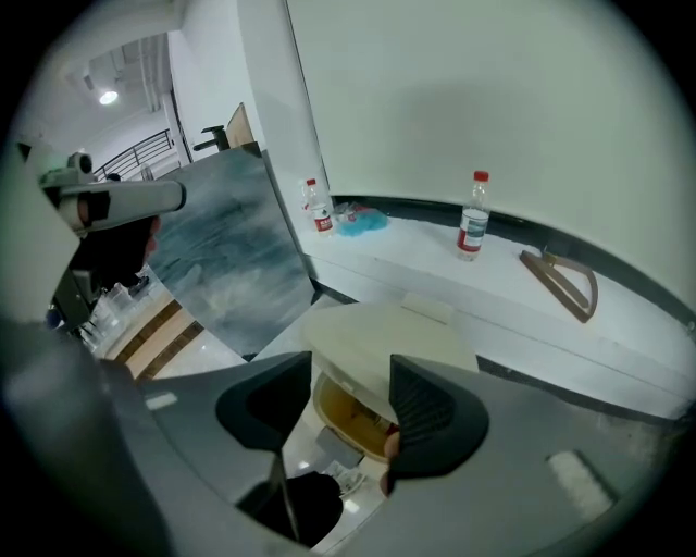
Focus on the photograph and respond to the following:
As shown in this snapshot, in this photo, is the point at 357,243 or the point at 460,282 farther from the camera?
the point at 357,243

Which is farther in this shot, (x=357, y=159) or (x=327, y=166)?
(x=327, y=166)

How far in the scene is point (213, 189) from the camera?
388 mm

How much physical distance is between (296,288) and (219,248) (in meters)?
0.396

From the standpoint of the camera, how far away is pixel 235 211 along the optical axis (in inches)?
18.36

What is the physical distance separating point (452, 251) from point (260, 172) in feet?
2.244

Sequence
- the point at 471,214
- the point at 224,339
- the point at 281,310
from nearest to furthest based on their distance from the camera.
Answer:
the point at 471,214 < the point at 224,339 < the point at 281,310

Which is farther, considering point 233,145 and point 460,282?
point 233,145

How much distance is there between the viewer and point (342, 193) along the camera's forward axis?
2.224 ft

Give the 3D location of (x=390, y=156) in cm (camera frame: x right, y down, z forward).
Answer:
(12.7, -37.9, 45.3)

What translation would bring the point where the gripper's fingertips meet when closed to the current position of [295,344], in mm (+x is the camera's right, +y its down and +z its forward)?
(-259, 280, 614)

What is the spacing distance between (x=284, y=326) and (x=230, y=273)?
39.7 centimetres

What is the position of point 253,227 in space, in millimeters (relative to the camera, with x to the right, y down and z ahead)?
(-356, -169, 537)

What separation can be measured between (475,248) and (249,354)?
0.951 m

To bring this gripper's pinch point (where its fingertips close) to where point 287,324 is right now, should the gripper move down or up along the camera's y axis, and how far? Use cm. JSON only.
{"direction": "down", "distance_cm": 20.9}

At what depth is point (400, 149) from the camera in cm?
41.9

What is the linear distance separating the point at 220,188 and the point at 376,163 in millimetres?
523

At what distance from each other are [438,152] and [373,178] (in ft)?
0.805

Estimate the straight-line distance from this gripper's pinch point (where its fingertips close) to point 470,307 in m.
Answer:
0.392

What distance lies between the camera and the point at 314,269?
0.826m

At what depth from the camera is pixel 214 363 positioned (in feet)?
2.174

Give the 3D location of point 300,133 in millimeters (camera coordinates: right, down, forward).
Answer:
(-203, -565, 522)

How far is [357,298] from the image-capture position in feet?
2.367

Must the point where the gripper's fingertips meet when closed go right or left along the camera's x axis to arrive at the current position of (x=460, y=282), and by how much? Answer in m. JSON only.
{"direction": "right", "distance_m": 0.260}

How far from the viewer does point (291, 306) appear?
31.10 inches

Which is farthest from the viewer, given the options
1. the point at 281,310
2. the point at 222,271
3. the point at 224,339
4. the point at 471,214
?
the point at 281,310

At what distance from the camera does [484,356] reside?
16.00 inches
